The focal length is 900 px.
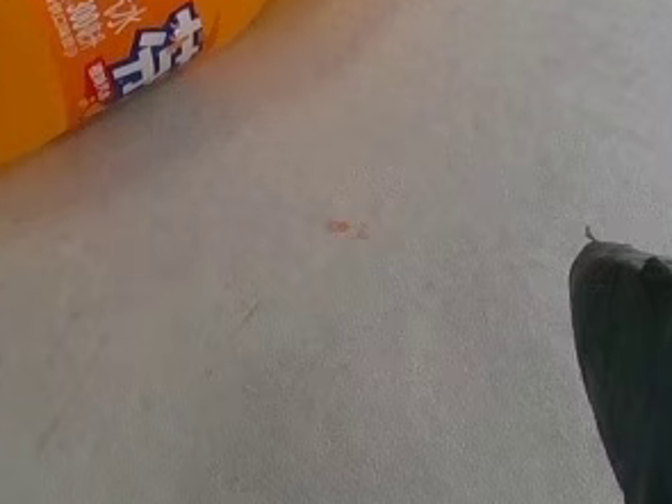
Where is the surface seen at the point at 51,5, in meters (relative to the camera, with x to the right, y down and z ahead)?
(-0.048, -0.042, 0.146)

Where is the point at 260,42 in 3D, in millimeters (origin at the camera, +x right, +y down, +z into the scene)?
(-17, -46, 198)

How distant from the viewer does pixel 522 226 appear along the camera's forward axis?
6.65 inches

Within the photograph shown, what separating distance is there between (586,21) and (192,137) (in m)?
0.088

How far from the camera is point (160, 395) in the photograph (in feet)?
0.482

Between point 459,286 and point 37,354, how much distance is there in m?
0.074

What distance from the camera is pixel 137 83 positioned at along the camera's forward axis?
0.171 m

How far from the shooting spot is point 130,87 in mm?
172

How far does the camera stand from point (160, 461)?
14.0 cm

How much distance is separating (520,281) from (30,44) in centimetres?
9.4

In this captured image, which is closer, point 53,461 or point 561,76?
point 53,461

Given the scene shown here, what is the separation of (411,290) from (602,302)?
6.3 centimetres

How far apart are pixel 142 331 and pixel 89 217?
29 millimetres

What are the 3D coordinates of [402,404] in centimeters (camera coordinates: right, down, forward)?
(1.0, 2.4, 14.7)

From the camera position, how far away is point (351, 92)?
0.189 meters

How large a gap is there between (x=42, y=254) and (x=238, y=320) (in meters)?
0.041

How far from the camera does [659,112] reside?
0.607 ft

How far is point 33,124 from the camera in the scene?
0.161 meters

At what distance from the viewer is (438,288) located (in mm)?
161
